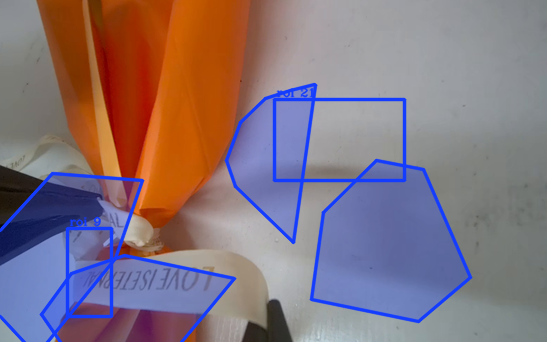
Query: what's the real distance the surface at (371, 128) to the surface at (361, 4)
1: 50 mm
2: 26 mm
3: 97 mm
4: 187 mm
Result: 3
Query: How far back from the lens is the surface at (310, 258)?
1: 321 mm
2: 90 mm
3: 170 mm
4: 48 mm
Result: 3
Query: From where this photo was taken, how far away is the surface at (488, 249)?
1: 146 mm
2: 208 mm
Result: 1
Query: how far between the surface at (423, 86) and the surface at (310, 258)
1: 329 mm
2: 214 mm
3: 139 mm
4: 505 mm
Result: 3
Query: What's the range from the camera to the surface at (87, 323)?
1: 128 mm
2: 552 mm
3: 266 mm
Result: 1
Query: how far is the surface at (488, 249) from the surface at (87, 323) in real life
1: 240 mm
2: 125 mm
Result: 1
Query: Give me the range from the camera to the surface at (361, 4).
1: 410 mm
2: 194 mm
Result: 2
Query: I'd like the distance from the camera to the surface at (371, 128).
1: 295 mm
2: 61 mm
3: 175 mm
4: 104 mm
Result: 3
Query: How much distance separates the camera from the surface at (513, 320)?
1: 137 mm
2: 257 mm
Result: 1
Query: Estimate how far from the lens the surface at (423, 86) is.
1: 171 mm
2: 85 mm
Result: 1
